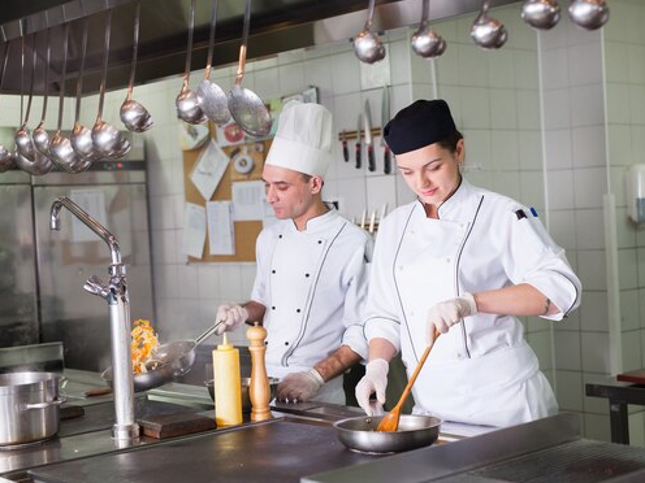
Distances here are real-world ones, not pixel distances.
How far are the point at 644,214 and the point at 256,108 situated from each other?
3350 mm

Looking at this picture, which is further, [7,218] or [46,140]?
[7,218]

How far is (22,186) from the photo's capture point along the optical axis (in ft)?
19.1

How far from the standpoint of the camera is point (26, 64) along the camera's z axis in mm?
3856

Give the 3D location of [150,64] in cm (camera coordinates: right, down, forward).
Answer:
(-64, -66, 370)

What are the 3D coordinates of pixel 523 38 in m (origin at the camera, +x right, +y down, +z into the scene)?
(1.12, -1.13, 5.52)

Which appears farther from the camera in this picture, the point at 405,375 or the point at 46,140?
the point at 405,375

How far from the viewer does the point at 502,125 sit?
540cm

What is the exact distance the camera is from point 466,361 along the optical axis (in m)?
2.83

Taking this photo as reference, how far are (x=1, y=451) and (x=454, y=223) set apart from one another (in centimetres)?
139

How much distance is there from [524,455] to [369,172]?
3.29 m

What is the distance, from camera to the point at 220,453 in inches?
89.8

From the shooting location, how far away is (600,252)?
17.5 feet

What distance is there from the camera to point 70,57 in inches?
149

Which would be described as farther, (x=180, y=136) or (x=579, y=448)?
(x=180, y=136)

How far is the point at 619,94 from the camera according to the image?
535cm

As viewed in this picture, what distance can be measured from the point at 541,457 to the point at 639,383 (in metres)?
1.98

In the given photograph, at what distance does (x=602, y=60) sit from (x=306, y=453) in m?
3.68

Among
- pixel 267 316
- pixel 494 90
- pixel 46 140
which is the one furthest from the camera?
pixel 494 90

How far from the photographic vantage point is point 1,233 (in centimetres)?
574

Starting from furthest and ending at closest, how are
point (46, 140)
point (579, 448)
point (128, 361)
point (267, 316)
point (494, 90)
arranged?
1. point (494, 90)
2. point (267, 316)
3. point (46, 140)
4. point (128, 361)
5. point (579, 448)

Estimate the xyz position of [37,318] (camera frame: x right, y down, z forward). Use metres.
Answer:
(-1.67, 0.45, 5.84)

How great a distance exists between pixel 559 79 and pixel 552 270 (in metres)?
3.01
